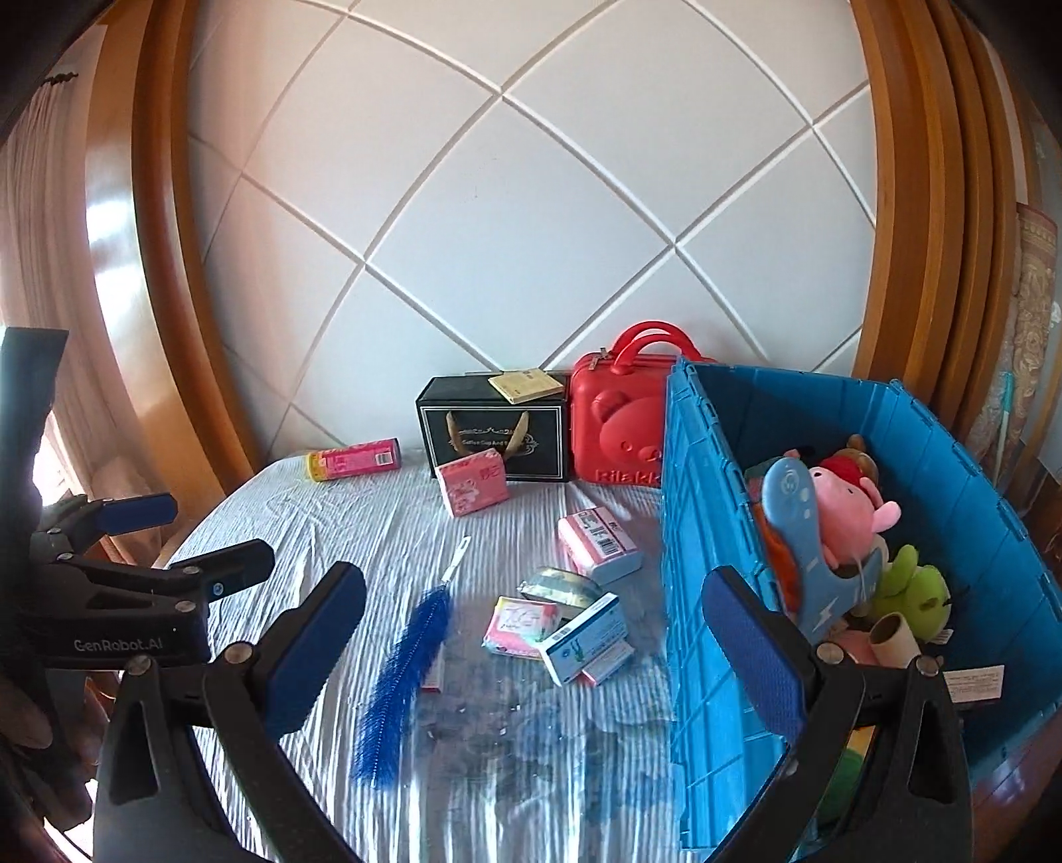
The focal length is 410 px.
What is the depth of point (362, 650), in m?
0.498
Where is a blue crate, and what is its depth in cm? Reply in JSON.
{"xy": [731, 417], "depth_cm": 55.0}
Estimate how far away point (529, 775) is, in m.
0.354
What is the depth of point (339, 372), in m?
0.847
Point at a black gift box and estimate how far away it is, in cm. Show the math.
Pixel: (484, 421)
Edges: (422, 428), (569, 427)
Apparent span = √((569 - 422)² + (428 - 427)²) = 147 px
True span ≈ 27.8 cm
Depth = focal length · true span / apparent span = 410 · 27.8 / 147 = 77.5 cm
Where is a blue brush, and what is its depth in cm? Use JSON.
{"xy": [381, 726], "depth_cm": 37.8}
